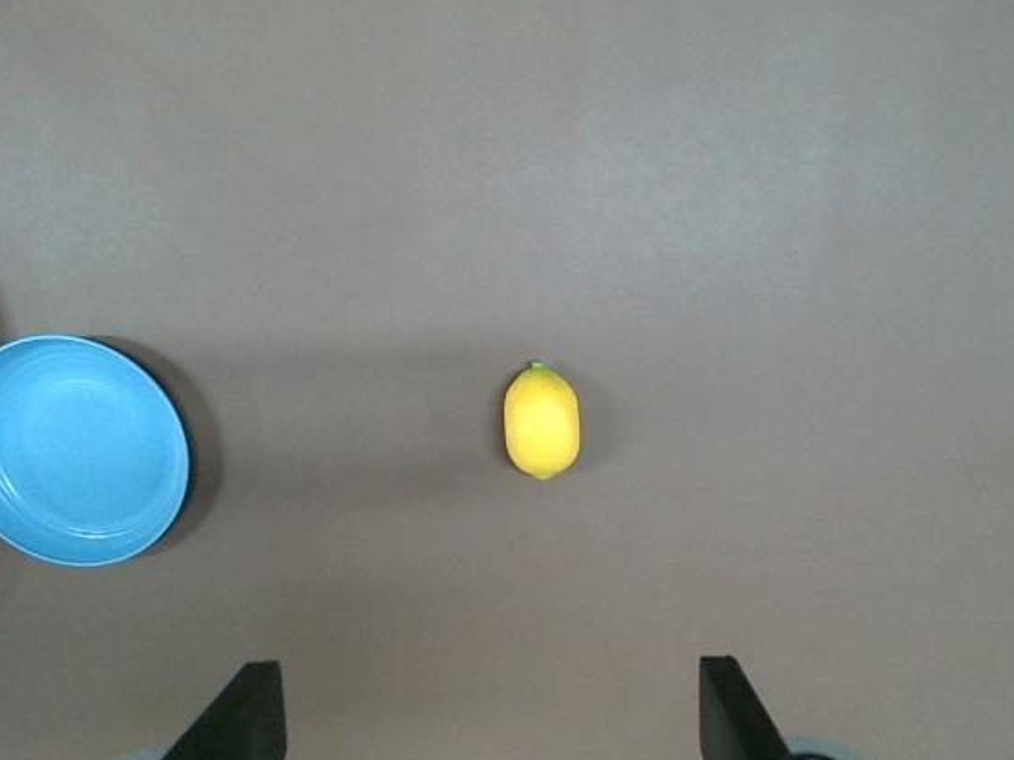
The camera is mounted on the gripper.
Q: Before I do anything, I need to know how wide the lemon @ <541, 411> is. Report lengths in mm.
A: 57 millimeters
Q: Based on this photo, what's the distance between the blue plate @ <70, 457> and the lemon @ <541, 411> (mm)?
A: 407 millimeters
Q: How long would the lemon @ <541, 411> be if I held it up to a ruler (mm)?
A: 91 millimeters
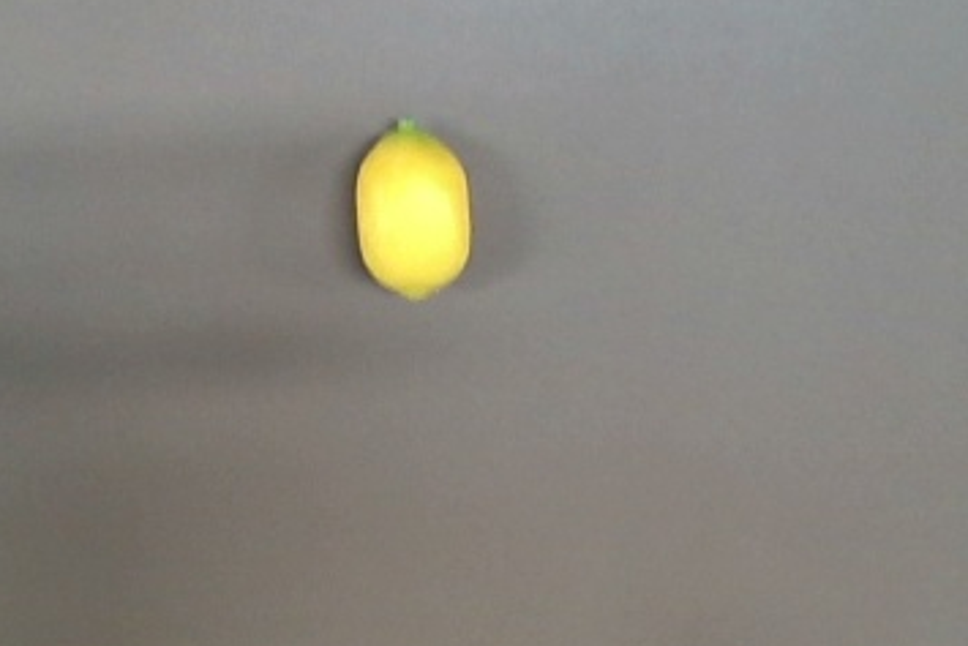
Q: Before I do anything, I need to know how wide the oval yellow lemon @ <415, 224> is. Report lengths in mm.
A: 56 millimeters
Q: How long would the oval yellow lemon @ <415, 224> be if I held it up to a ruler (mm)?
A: 92 millimeters
